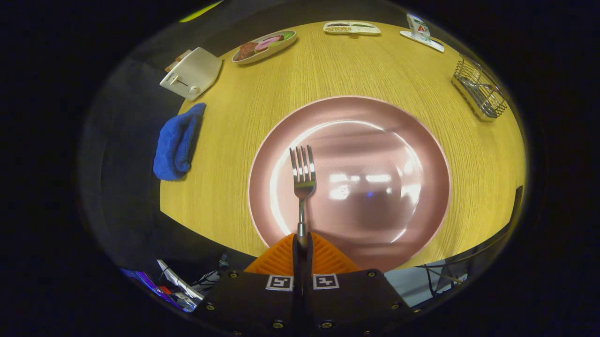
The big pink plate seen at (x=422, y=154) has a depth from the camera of 11.9 cm.
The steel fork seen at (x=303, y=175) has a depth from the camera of 16.3 cm.
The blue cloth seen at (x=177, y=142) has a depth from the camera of 22.1 cm.
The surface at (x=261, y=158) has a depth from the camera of 16.9 cm.
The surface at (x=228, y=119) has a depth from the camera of 24.0 cm.
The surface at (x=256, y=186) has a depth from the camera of 16.6 cm.
